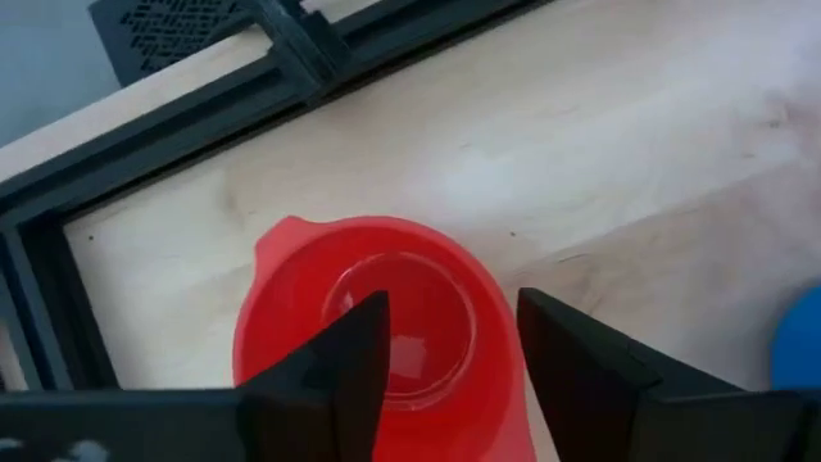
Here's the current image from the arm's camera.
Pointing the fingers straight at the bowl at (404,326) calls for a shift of 14 mm left and 34 mm down.
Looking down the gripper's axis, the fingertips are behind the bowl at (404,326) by 45 mm.
